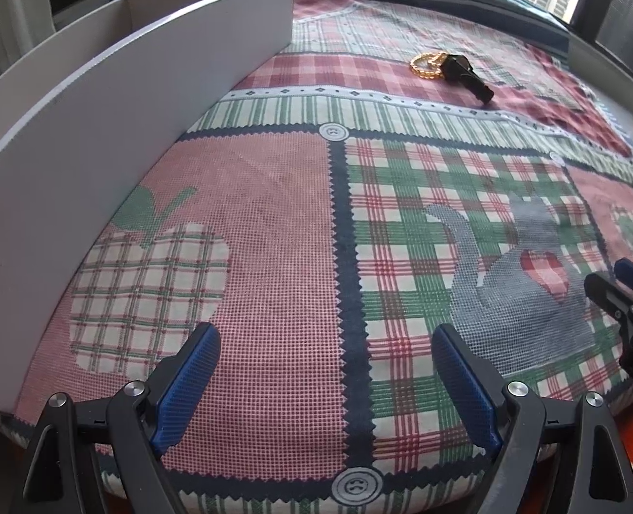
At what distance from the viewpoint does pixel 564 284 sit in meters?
0.16

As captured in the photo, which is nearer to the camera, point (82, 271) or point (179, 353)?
point (179, 353)

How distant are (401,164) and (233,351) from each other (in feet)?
0.57

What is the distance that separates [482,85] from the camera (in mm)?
259

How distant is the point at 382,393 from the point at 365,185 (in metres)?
0.13

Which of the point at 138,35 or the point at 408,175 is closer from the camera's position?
the point at 138,35

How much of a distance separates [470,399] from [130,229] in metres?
0.20

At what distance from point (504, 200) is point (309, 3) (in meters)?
0.53

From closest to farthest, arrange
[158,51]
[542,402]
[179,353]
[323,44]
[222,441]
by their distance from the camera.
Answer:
[542,402] → [179,353] → [222,441] → [158,51] → [323,44]

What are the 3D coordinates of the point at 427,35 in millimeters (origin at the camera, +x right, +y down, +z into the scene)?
(189, -378, 385)

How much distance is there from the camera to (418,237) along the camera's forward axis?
181 mm

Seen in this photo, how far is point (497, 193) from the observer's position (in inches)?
8.11

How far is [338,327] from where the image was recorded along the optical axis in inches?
5.77

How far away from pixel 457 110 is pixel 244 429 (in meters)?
0.33

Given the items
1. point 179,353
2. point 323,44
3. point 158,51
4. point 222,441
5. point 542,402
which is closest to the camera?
point 542,402

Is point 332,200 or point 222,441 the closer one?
point 222,441

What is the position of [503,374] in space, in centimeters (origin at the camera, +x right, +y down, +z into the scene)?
(10.1, 6.5, 13.2)

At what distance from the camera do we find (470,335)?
0.14 meters

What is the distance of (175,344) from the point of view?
13.6cm

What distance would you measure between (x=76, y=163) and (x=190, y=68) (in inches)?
4.73

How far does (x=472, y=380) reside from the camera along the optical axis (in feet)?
0.25

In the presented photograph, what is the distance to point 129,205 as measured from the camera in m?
0.18

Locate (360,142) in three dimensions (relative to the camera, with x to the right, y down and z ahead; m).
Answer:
(0.035, -0.090, 0.222)
